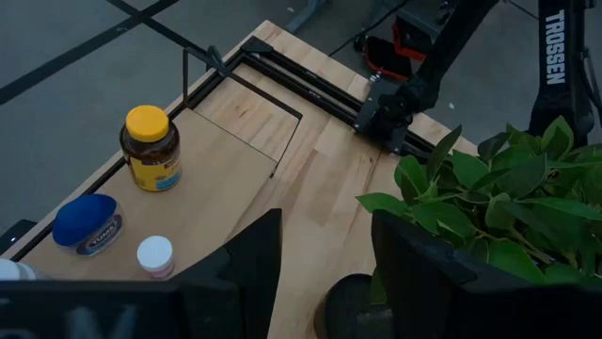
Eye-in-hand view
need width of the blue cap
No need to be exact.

4 cm

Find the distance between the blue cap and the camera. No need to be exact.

34 cm

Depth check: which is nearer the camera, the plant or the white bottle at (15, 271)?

The plant

